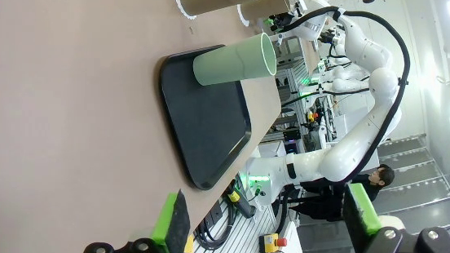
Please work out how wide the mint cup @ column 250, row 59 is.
68 mm
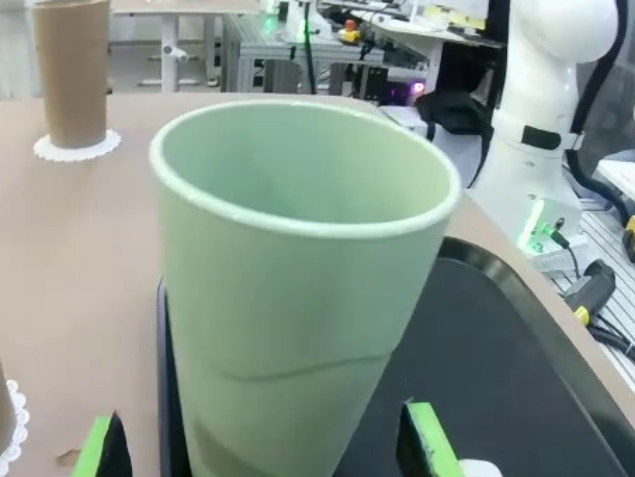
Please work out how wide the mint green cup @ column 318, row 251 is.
71 mm
